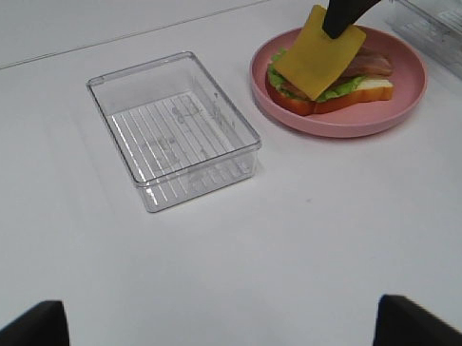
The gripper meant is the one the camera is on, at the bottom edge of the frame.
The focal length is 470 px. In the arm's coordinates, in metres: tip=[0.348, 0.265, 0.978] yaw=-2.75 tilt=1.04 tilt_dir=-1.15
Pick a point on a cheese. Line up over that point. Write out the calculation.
Cheese: at (317, 59)
Going straight down, the gripper lands: below the image
Offset right in the image ≈ 0.104 m
Offset up in the image ≈ 0.392 m
Image right, in the arm's axes = (cos(yaw), sin(yaw)) = (cos(-2.75), sin(-2.75)) = (-0.924, -0.382)
Image up, in the arm's axes = (-sin(yaw), cos(yaw)) = (0.382, -0.924)
Move = offset right × image right + offset up × image up = 0.104 × (-0.924, -0.382) + 0.392 × (0.382, -0.924) = (0.054, -0.402) m
Goal = tip + move = (0.348, 0.265) + (0.054, -0.402) = (0.402, -0.137) m
Distance to move = √(0.054² + (-0.402)²) = 0.406 m
Lined up before moving (within 0.02 m)? 0.406 ≥ 0.02, so no
